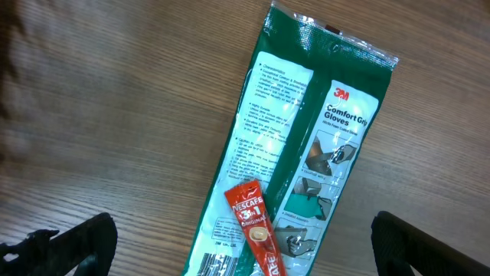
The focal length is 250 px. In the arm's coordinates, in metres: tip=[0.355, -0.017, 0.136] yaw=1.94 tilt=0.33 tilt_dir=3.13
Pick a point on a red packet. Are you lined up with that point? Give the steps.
Red packet: at (243, 195)
Spot straight below the gripper: (225, 153)
Error right in the image ≈ 0.017 m
Error up in the image ≈ -0.040 m
Image right, in the arm's axes = (cos(yaw), sin(yaw)) = (cos(1.94), sin(1.94)) = (-0.361, 0.933)
Image up, in the arm's axes = (-sin(yaw), cos(yaw)) = (-0.933, -0.361)
Move = error right × image right + error up × image up = 0.017 × (-0.361, 0.933) + (-0.040) × (-0.933, -0.361) = (0.031, 0.030) m
New position = tip + move = (0.355, -0.017) + (0.031, 0.030) = (0.386, 0.013) m
Length of the move = √(0.031² + 0.030²) = 0.043 m
Lined up (within 0.02 m)? 0.043 ≥ 0.02, so no
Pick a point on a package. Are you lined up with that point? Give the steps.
Package: at (318, 75)
Spot straight below the gripper: (225, 153)
Error right in the image ≈ 0.084 m
Error up in the image ≈ 0.071 m
Image right, in the arm's axes = (cos(yaw), sin(yaw)) = (cos(1.94), sin(1.94)) = (-0.361, 0.933)
Image up, in the arm's axes = (-sin(yaw), cos(yaw)) = (-0.933, -0.361)
Move = error right × image right + error up × image up = 0.084 × (-0.361, 0.933) + 0.071 × (-0.933, -0.361) = (-0.097, 0.053) m
New position = tip + move = (0.355, -0.017) + (-0.097, 0.053) = (0.258, 0.036) m
Length of the move = √((-0.097)² + 0.053²) = 0.111 m
Lined up (within 0.02 m)? 0.111 ≥ 0.02, so no
